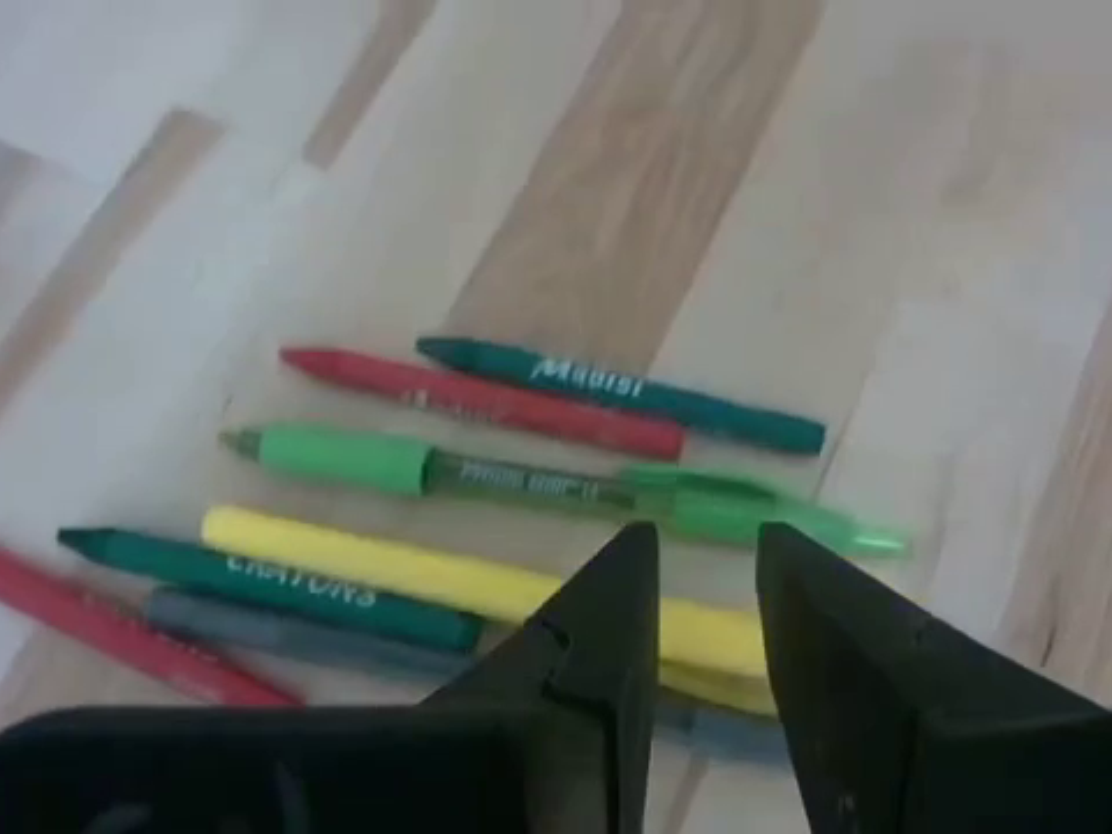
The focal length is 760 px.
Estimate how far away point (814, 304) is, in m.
0.170
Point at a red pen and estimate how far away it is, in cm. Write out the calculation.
Pixel: (445, 392)
Edges: (280, 355), (682, 445)
Apparent size = √((682 − 280)² + (445 − 355)²) = 412 px
Physical size ≈ 8.8 cm
Depth = focal length × physical size ÷ apparent size = 760 × 8.8 ÷ 412 = 16.2 cm
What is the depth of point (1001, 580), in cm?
15.4
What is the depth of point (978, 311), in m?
0.170
